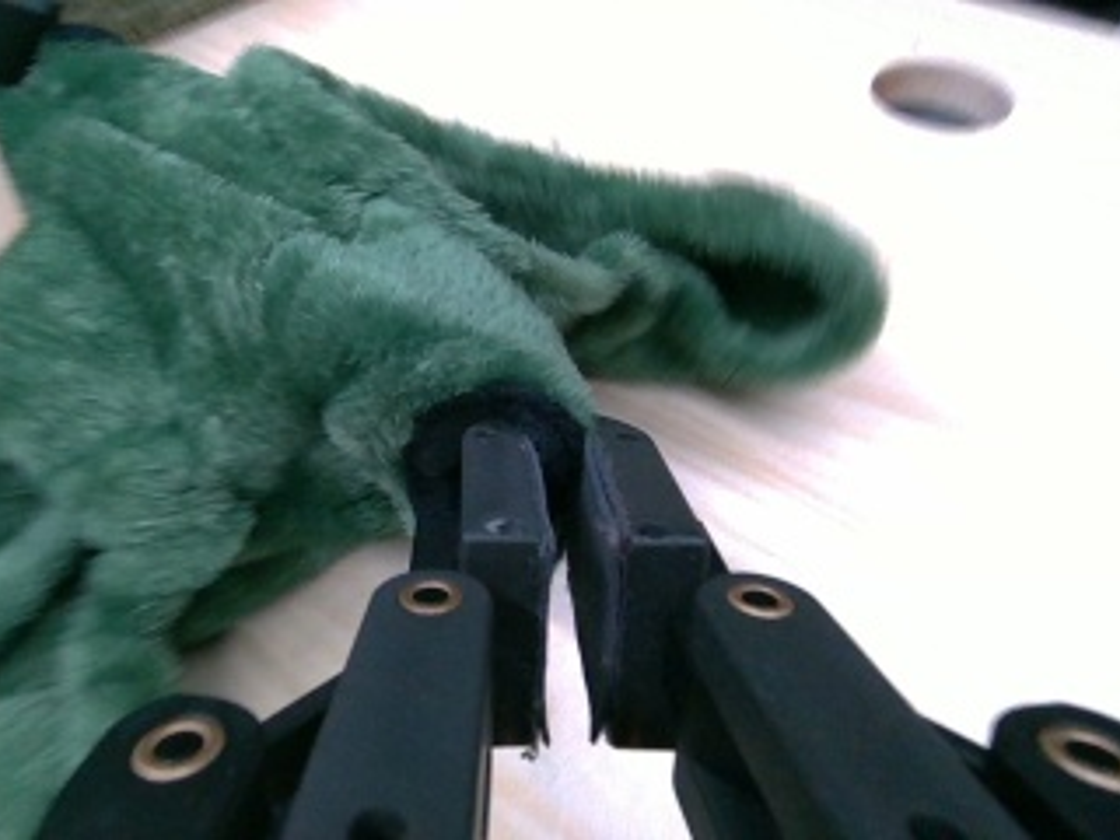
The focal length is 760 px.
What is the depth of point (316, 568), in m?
0.178
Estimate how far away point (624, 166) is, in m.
0.267
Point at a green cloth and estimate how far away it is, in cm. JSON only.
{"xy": [299, 264], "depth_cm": 11.3}
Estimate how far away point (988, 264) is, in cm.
22.8
